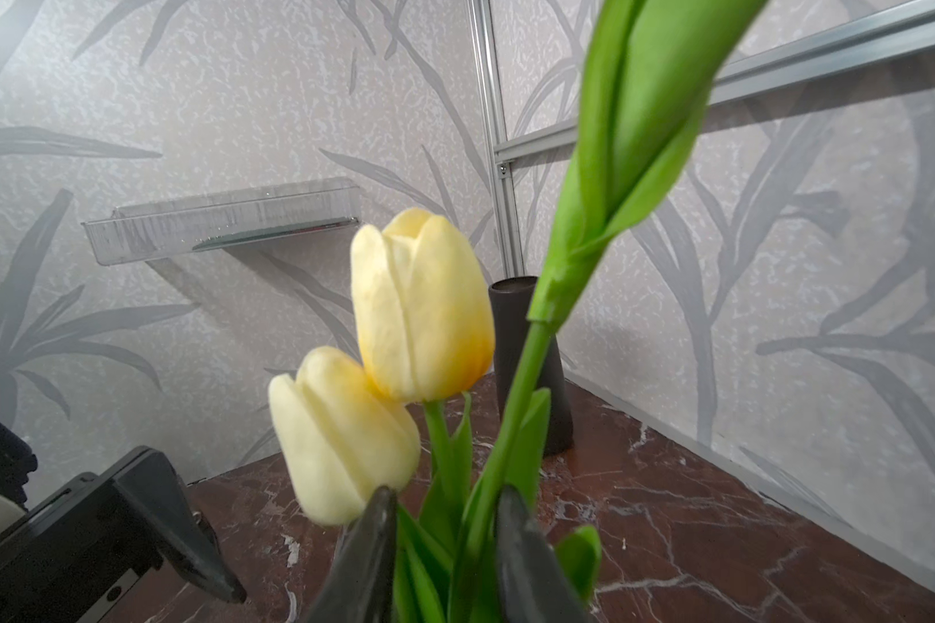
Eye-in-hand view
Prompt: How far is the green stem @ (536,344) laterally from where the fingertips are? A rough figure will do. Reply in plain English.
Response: Lining my fingers up with the green stem @ (536,344) takes a sideways move of 2 centimeters to the right.

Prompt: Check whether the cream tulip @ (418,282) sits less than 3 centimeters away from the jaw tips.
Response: No

